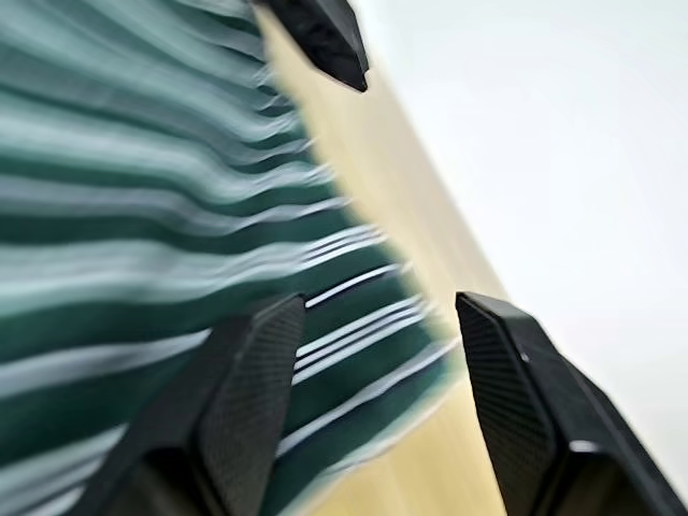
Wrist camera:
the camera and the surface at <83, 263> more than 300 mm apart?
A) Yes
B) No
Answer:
B
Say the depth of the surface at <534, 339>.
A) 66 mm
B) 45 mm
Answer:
A
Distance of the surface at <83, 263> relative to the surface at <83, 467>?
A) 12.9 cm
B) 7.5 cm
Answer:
B
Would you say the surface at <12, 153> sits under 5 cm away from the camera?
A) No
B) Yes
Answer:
A
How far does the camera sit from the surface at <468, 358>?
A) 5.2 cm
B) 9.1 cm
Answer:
B
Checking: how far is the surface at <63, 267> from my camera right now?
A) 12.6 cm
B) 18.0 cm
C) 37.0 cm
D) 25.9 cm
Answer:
A
